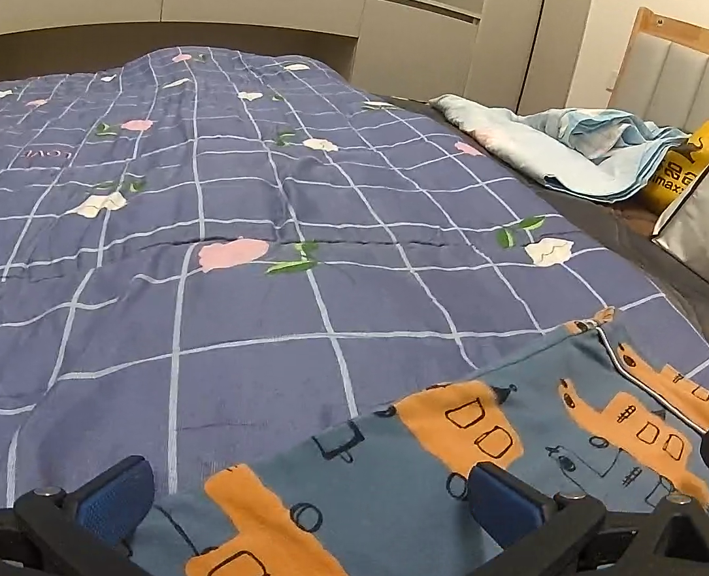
The depth of point (x=181, y=33) is 1450 mm.
Of point (x=563, y=463) and point (x=163, y=560), the more distant from the viewpoint is point (x=563, y=463).
Measured from the camera, point (x=302, y=196) is 364 mm away.
Looking through the camera, point (x=90, y=353) is about 191 mm away.
The picture puts point (x=678, y=271) at a depth of 581 mm.
In this image, the depth of point (x=400, y=129) is roughly 595 mm.
